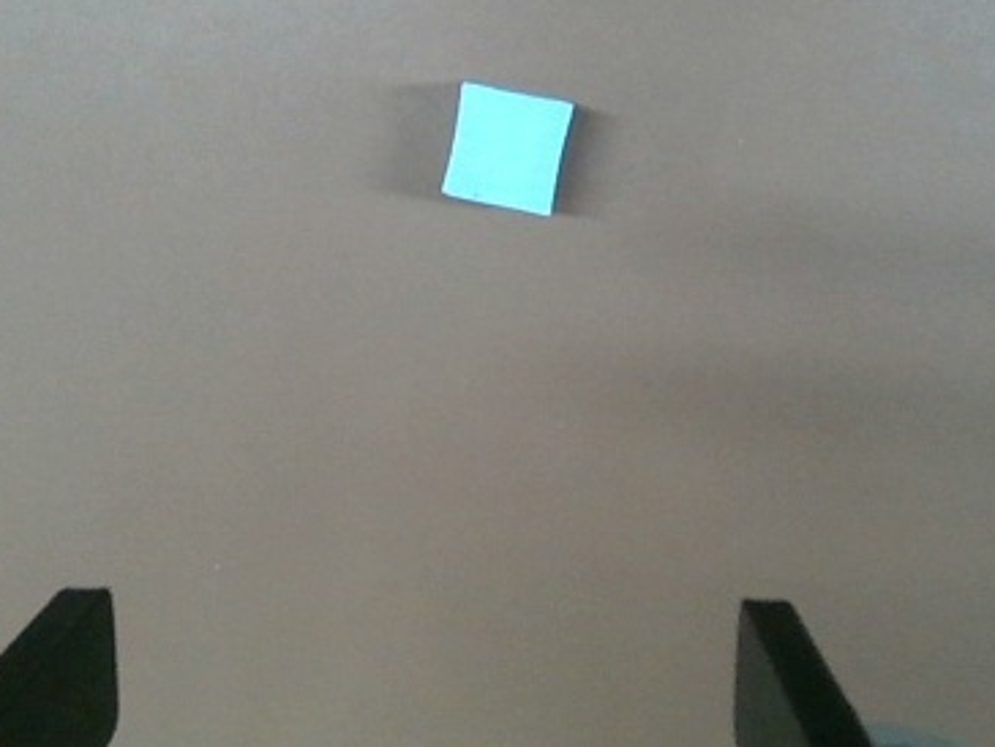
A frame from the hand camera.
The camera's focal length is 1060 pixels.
| the blue block located at (505,154) forward offset from fingertips along the tool axis | 0.395 m |
| the blue block located at (505,154) offset from gripper (L/R) | right: 0.016 m |
| up-down alignment to the blue block located at (505,154), tool frame | up: 0.083 m |
